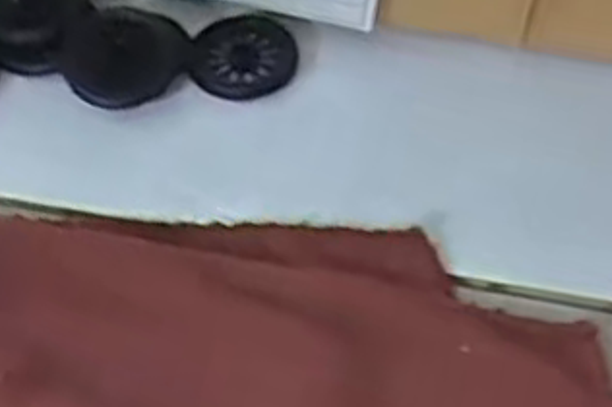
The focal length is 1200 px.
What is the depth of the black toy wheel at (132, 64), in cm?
41.2
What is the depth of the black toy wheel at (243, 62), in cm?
42.3
